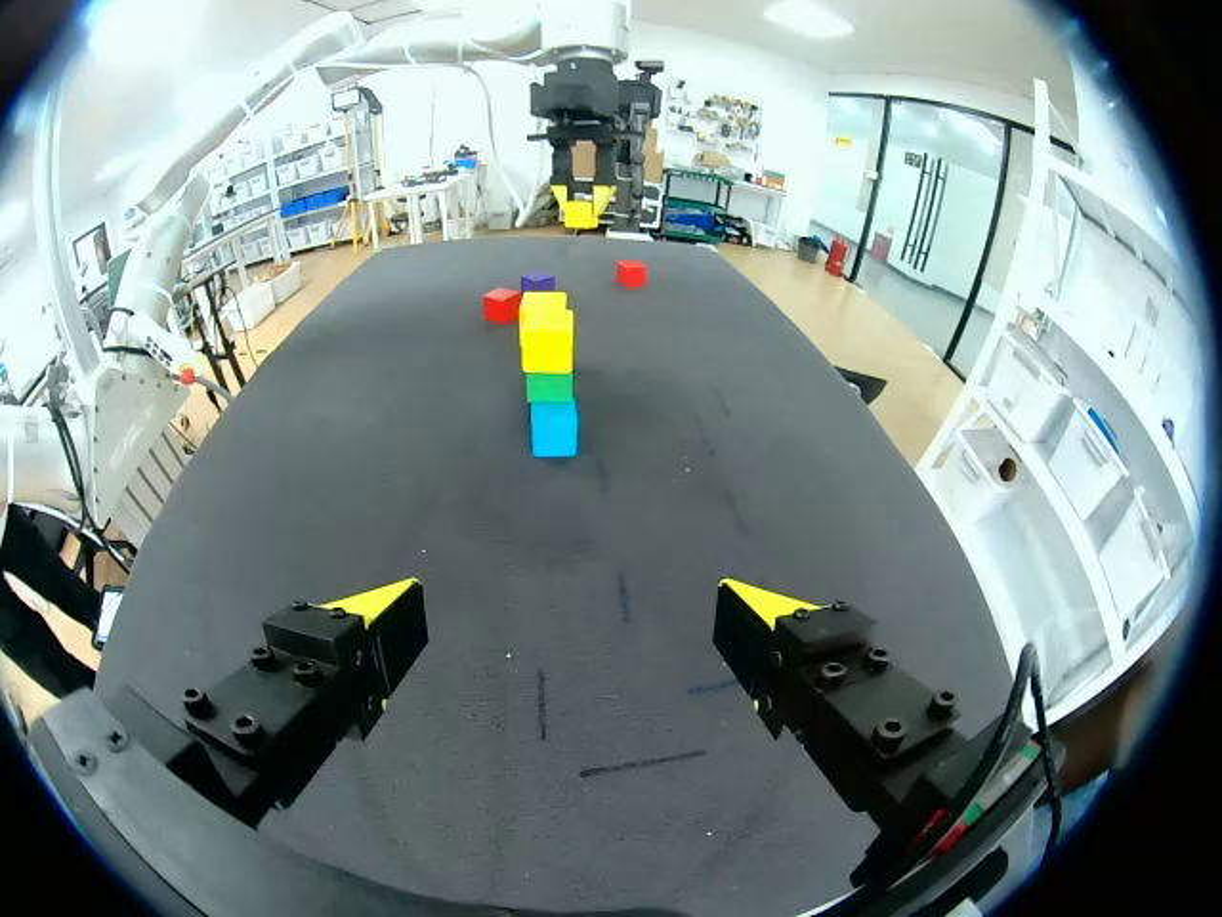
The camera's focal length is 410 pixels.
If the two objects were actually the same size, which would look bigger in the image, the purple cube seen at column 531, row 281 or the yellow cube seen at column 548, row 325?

The yellow cube

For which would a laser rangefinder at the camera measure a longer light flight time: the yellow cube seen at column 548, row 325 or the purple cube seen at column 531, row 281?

The purple cube

